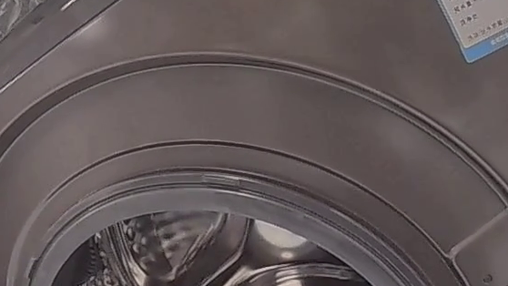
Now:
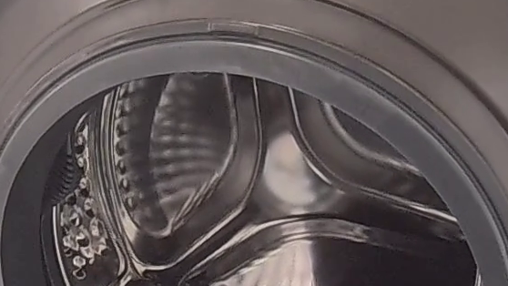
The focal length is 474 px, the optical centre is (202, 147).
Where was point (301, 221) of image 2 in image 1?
[292, 266]
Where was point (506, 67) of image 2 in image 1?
[427, 202]
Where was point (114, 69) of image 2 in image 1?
[128, 206]
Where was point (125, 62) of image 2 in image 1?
[136, 201]
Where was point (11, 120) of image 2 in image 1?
[46, 237]
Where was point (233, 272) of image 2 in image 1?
out of view
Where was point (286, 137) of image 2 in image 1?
hidden
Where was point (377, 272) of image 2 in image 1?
out of view
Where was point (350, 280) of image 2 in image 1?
out of view
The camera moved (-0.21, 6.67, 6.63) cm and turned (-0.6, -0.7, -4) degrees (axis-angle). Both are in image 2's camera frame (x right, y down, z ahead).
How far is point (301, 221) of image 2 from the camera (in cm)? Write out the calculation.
In image 1: (292, 266)
Lens distortion: small
Corrected for the turn = (292, 266) rotated by (0.6, 0.7, 4) degrees = (289, 267)
Disparity in y = 267 - 221 = 46 px
Pixels from centre = 267 - 147 = 120 px
Depth = (focal length * move down - pixels from centre * move ahead) / disparity = (474 * 6.67 - 120 * 6.63) / 46 = (3161.58 - 795.6) / 46 = 2365.98 / 46 = 51.4 cm
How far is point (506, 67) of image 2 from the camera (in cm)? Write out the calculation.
In image 1: (427, 202)
Lens distortion: too large to triangulate
Depth: about 16.8 cm
